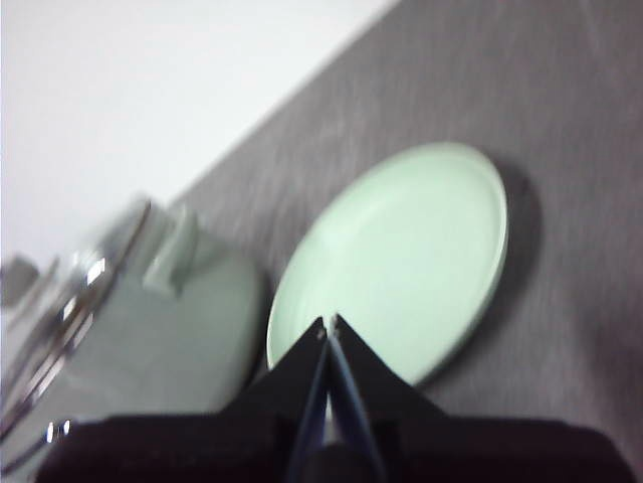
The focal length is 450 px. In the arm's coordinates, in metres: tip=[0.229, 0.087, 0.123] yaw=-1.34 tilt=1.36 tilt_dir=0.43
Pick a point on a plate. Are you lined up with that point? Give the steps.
Plate: at (403, 257)
Where the gripper would land if it went straight down: (525, 473)
Error right in the picture ~ -0.029 m
Error up in the picture ~ 0.153 m
Picture right, in the arm's axes = (cos(yaw), sin(yaw)) = (cos(-1.34), sin(-1.34)) = (0.229, -0.973)
Picture up, in the arm's axes = (-sin(yaw), cos(yaw)) = (0.973, 0.229)
Move = error right * picture right + error up * picture up = -0.029 * (0.229, -0.973) + 0.153 * (0.973, 0.229) = (0.142, 0.063) m
Goal = tip + move = (0.229, 0.087) + (0.142, 0.063) = (0.371, 0.150) m
Length of the move = sqrt(0.142**2 + 0.063**2) = 0.155 m
Lined up (within 0.02 m)? 0.155 >= 0.02, so no
